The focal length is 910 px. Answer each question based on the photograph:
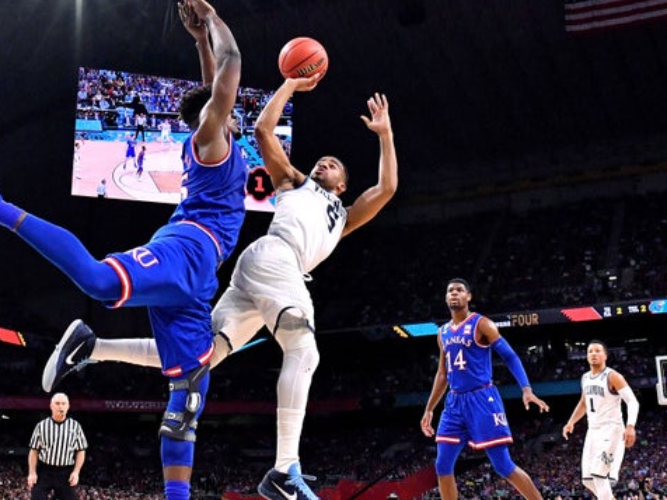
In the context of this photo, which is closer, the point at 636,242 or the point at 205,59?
the point at 205,59

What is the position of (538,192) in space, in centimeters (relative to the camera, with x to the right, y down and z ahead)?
(741, -208, 3279)

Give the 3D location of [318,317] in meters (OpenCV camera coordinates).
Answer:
(-0.52, 2.37, 31.99)

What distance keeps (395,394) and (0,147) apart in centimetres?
1506

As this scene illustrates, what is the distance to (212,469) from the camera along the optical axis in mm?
30064

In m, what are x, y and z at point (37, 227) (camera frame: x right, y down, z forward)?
(-1.29, -0.10, 3.95)

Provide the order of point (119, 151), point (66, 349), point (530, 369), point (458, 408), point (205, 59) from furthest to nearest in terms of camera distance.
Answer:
1. point (530, 369)
2. point (119, 151)
3. point (458, 408)
4. point (205, 59)
5. point (66, 349)

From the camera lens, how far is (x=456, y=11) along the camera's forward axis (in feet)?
82.8

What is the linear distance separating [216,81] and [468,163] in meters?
29.0

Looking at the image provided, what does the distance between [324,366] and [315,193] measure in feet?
93.8

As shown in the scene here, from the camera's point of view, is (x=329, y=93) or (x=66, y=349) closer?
(x=66, y=349)

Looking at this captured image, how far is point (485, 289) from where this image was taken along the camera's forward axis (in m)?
29.8

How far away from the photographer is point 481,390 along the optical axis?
25.6 feet

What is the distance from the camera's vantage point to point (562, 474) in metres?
23.5

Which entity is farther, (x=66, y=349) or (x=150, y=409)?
(x=150, y=409)

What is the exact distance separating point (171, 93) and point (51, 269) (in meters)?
10.7

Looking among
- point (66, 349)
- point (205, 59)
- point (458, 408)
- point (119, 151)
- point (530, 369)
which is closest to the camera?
point (66, 349)

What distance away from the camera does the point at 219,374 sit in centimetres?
3298

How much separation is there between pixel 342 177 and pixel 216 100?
1.13 meters

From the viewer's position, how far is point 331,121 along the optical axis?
29.7 metres

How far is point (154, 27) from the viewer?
25303 mm

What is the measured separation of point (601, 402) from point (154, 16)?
1883 centimetres

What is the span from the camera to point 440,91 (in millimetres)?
28047
